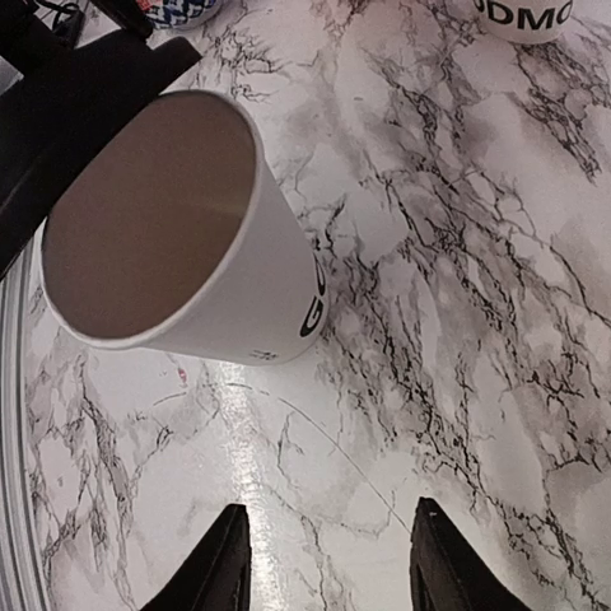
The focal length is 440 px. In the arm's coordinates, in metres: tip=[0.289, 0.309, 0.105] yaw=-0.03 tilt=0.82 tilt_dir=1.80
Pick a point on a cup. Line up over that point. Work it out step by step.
Cup: pixel (527, 22)
Where the gripper would land: (387, 488)
Error right in the image ≈ 0.109 m
Error up in the image ≈ 0.241 m
Image right, in the arm's axes = (cos(yaw), sin(yaw)) = (cos(-0.03), sin(-0.03)) = (1.000, -0.030)
Image up, in the arm's axes = (-sin(yaw), cos(yaw)) = (0.030, 1.000)
Move = error right × image right + error up × image up = 0.109 × (1.000, -0.030) + 0.241 × (0.030, 1.000) = (0.116, 0.238) m
Target = tip + move = (0.289, 0.309) + (0.116, 0.238) = (0.405, 0.547) m
Length of the move = √(0.116² + 0.238²) = 0.265 m
Already lined up (within 0.02 m)? 0.265 ≥ 0.02, so no
